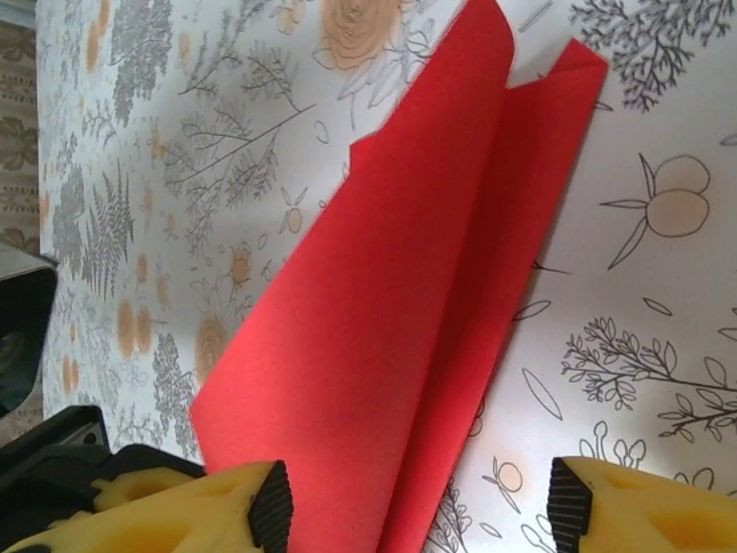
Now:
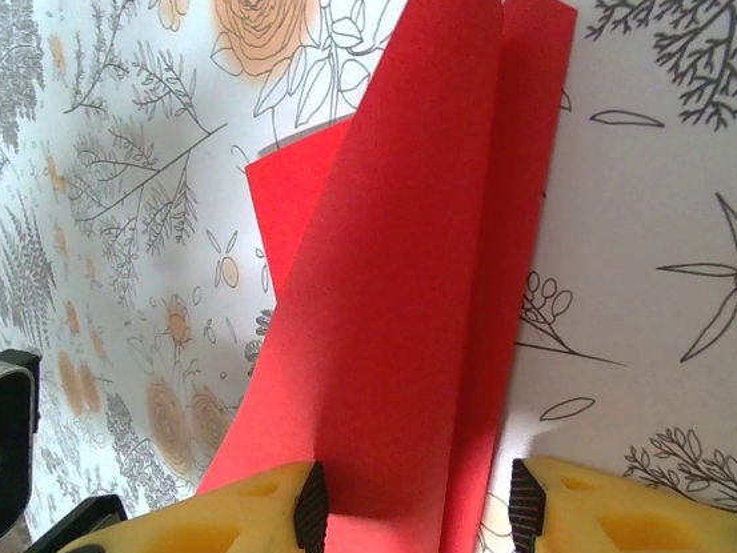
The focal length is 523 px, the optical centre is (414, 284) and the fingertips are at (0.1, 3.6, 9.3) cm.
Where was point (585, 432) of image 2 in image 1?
[542, 326]
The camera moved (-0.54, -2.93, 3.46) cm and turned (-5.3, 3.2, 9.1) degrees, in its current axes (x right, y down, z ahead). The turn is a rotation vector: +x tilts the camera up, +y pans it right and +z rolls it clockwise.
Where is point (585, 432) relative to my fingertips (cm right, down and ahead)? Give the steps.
Same point in image 1: (542, 326)
Lens distortion: small
Corrected for the turn = (542, 326) rotated by (5.3, -3.2, -9.1) degrees = (513, 259)
Disparity in y = 259 − 432 = -173 px
Pixels from centre = 259 − 284 = -25 px
Depth = (focal length × move down − pixels from centre × move ahead) ÷ disparity = (523 × (-2.93) − (-25) × 3.46) ÷ (-173) = (-1532.39 − (-86.5)) ÷ (-173) = -1445.89 ÷ (-173) = 8.4 cm
Right of the camera = (x − centre x) × depth ÷ focal length = (585 − 414) × 8.4 ÷ 523 = 2.7 cm
Down from the camera = (y − centre y) × depth ÷ focal length = (432 − 284) × 8.4 ÷ 523 = 2.4 cm
Offset = (right, down, depth) − fingertips = (2.7, 2.4, 8.4) − (0.1, 3.6, 9.3) = (2.6, -1.2, -0.9) cm
Between the fingers? maybe
